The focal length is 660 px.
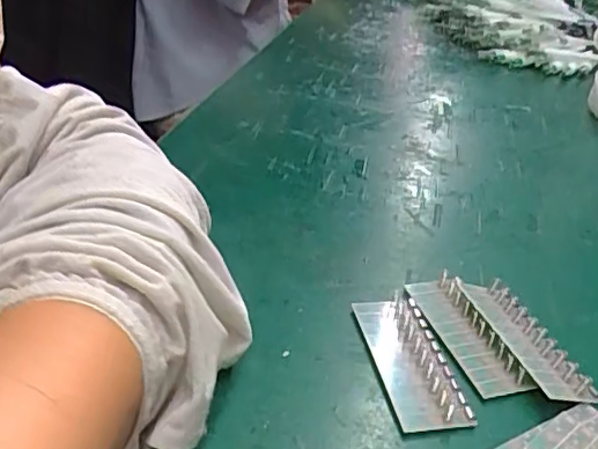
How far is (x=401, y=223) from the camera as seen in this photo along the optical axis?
0.408 m

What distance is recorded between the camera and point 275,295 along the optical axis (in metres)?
0.329

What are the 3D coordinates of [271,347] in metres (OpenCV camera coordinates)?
(-0.012, 0.055, 0.296)

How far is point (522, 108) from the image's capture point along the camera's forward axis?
0.624 m

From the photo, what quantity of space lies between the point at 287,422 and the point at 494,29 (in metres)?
0.653

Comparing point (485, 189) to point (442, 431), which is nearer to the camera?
point (442, 431)

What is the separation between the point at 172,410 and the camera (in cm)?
22.3

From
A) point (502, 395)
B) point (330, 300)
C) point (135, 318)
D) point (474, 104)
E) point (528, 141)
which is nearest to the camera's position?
point (135, 318)

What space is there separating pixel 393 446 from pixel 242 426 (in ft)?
0.197

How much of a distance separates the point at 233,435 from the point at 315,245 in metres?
0.143

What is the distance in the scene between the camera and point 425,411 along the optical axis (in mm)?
272

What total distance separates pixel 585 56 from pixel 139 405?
2.414 ft

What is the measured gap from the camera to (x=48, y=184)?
0.241 metres

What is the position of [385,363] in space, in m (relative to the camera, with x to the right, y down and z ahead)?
(0.039, 0.063, 0.294)

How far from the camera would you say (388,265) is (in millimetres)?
365

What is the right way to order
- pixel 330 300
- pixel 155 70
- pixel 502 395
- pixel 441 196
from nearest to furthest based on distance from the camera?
pixel 502 395 < pixel 330 300 < pixel 441 196 < pixel 155 70

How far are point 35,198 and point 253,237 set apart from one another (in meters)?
0.151

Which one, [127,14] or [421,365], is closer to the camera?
[421,365]

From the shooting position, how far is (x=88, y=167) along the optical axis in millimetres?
251

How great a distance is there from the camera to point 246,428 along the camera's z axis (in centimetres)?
25.7

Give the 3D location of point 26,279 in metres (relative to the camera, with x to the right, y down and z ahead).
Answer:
(-0.083, 0.017, 0.203)

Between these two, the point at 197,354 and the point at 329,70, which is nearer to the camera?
the point at 197,354

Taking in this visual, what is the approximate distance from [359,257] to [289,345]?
8.7 cm
